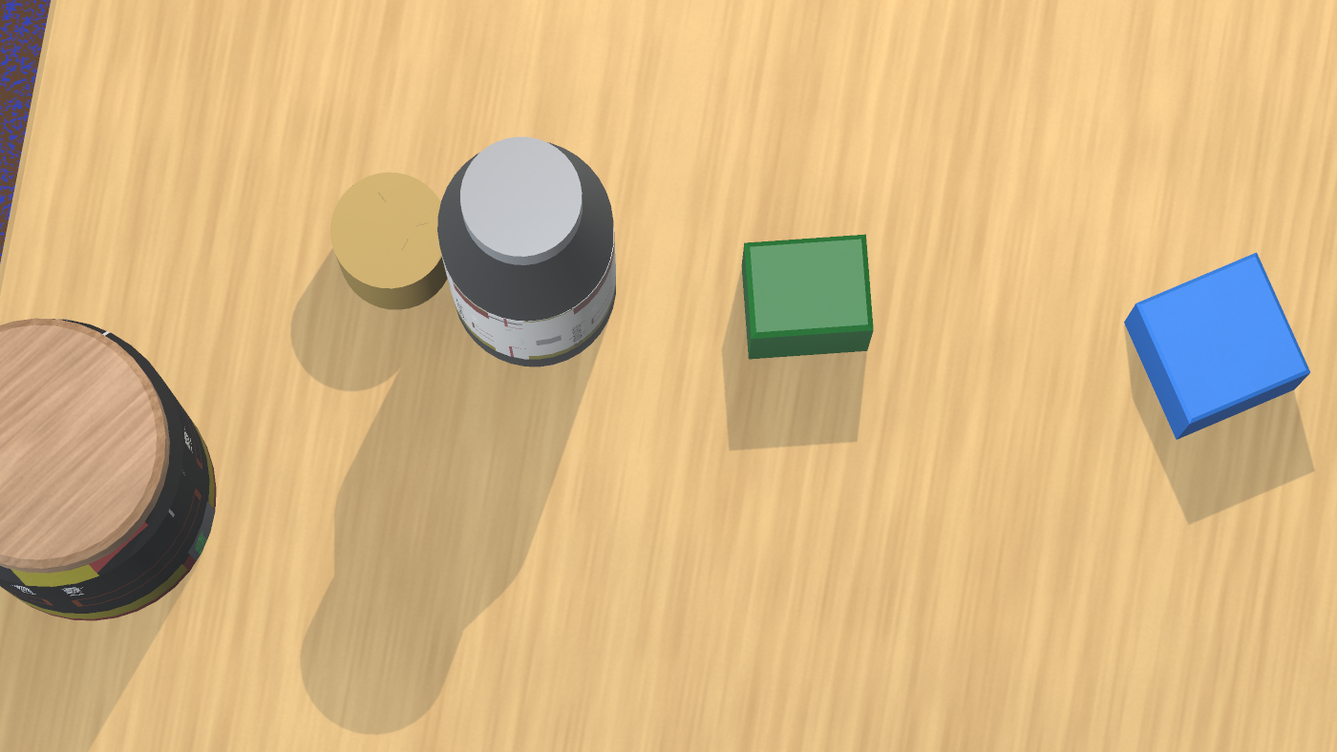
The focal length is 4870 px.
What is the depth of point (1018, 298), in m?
1.34
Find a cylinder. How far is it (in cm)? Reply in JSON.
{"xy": [389, 240], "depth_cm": 130.1}
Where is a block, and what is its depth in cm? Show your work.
Location: (1217, 345)
Endpoints: (1148, 375), (1284, 316)
Span in pixels = √((1284 − 1148)² + (375 − 316)²) = 148 px
Physical span ≈ 4.1 cm
Depth = focal length × physical span ÷ span in pixels = 4870 × 4.1 ÷ 148 = 134.9 cm
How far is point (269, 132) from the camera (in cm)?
134.3
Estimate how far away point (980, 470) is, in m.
1.33
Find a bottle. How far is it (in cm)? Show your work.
Location: (529, 251)
Endpoints: (444, 263), (614, 239)
Span in pixels = √((614 − 444)² + (263 − 239)²) = 172 px
Physical span ≈ 4.4 cm
Depth = focal length × physical span ÷ span in pixels = 4870 × 4.4 ÷ 172 = 124.6 cm
